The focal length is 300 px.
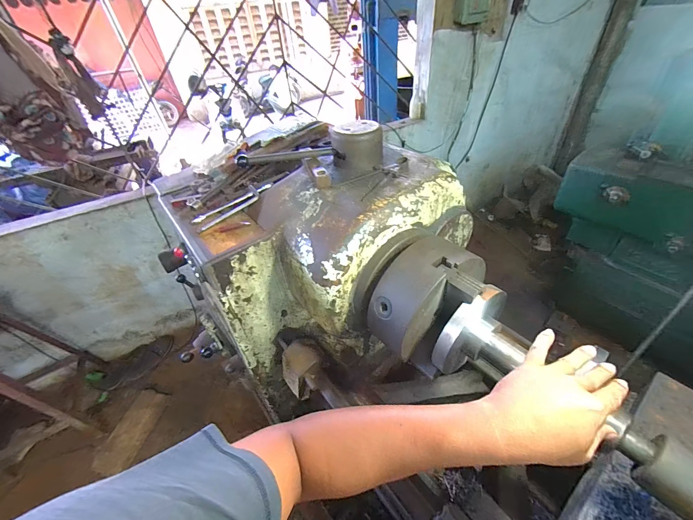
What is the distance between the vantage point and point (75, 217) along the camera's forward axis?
4.469ft

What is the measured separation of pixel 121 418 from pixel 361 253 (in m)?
1.841

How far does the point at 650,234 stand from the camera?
1294 mm

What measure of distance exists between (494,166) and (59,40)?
270.9 cm

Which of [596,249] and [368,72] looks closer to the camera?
[596,249]

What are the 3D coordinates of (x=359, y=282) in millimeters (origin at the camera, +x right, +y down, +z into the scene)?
(23, 42, 542)

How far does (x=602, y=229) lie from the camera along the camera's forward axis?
1473 mm

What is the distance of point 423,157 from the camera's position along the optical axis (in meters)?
0.683

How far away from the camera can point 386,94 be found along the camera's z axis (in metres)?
2.206

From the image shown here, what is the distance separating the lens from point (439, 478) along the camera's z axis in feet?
1.768

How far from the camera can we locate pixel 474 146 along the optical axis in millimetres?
2252

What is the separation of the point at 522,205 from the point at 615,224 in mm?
1154

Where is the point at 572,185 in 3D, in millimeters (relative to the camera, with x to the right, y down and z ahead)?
(1170, -384, 1540)

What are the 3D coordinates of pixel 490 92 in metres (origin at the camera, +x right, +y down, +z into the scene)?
(0.986, -1.145, 2.037)

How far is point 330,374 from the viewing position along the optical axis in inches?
29.37

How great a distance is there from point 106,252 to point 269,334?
1.235 m

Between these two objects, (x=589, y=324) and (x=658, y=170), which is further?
(x=589, y=324)

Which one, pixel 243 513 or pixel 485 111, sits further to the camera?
pixel 485 111

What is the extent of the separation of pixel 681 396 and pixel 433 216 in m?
0.530

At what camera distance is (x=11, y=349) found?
4.940 feet

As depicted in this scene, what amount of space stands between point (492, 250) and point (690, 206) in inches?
39.08

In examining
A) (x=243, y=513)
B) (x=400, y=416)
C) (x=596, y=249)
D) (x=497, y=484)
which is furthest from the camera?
(x=596, y=249)

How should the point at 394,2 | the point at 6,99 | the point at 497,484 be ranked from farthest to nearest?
the point at 394,2 > the point at 6,99 > the point at 497,484
